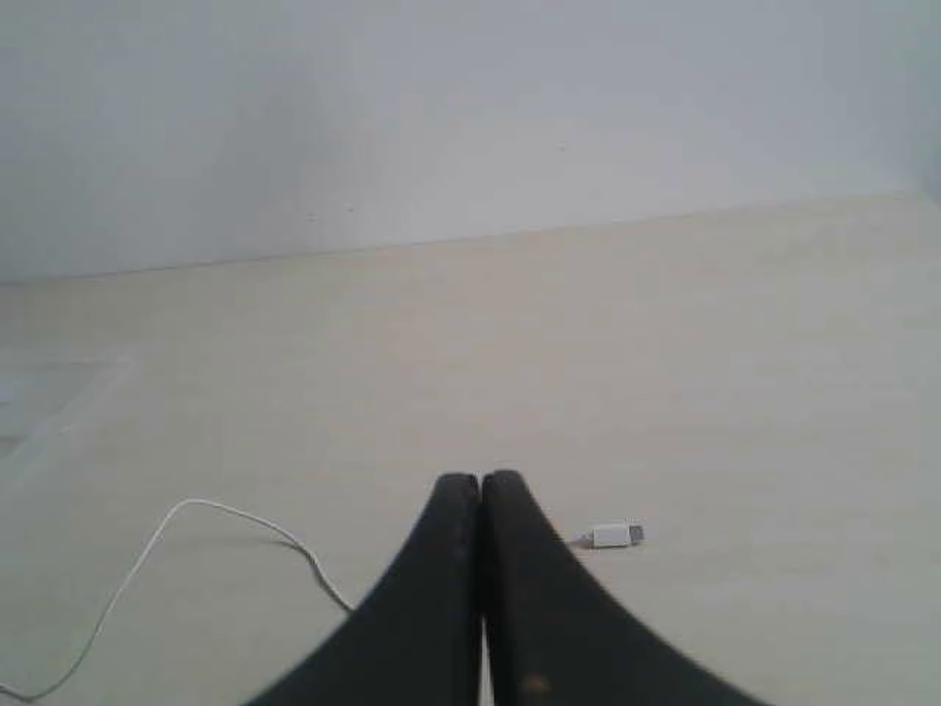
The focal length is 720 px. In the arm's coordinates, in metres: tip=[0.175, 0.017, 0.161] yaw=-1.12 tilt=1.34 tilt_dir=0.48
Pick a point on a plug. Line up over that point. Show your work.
Plug: at (616, 534)
Going straight down, the gripper lands: below the image
Offset right in the image ≈ 0.057 m
Offset up in the image ≈ 0.161 m
Image right, in the arm's axes = (cos(yaw), sin(yaw)) = (cos(-1.12), sin(-1.12)) = (0.436, -0.900)
Image up, in the arm's axes = (-sin(yaw), cos(yaw)) = (0.900, 0.436)
Move = offset right · image right + offset up · image up = 0.057 · (0.436, -0.900) + 0.161 · (0.900, 0.436) = (0.170, 0.019) m
Goal = tip + move = (0.175, 0.017) + (0.170, 0.019) = (0.345, 0.036) m
Distance to move = √(0.170² + 0.019²) = 0.171 m
Lined up to begin with (within 0.02 m)? 0.171 ≥ 0.02, so no
